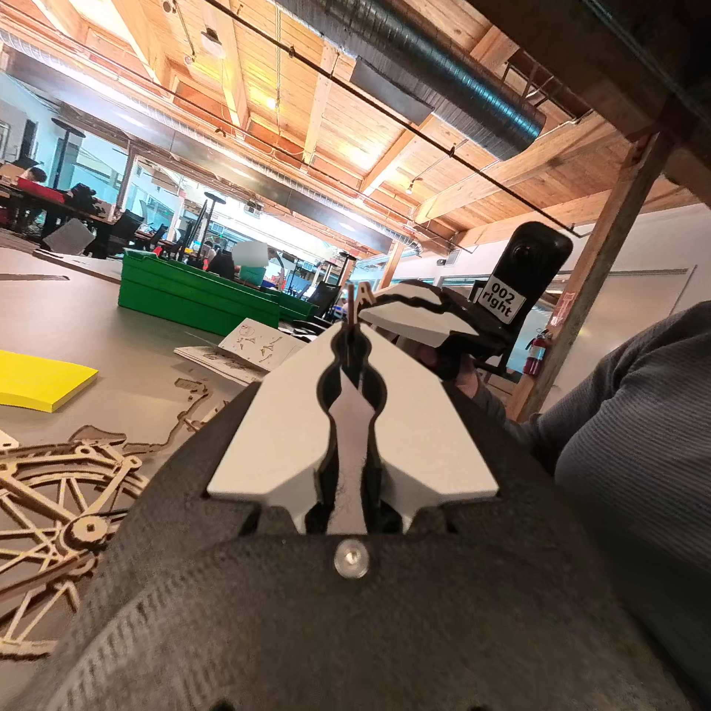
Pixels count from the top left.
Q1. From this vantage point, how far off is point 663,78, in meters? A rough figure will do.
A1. 2.03 m

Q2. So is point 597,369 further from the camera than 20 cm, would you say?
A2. Yes

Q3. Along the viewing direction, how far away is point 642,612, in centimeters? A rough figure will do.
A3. 21 cm

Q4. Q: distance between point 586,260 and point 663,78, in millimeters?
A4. 1198 mm

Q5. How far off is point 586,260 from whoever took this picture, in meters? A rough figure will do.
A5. 2.42 m

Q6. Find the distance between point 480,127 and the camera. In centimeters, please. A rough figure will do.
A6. 244 cm

